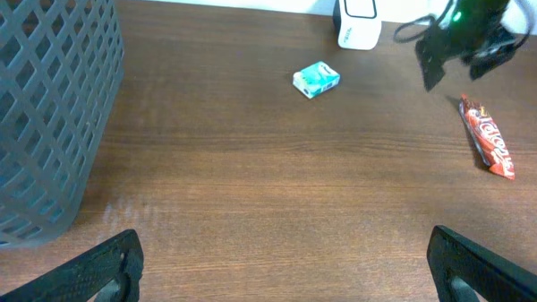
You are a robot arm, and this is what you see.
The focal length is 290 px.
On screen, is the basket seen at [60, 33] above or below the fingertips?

above

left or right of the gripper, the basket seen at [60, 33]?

left

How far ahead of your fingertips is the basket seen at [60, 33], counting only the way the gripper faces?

about 222 mm

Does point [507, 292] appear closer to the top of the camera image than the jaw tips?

no

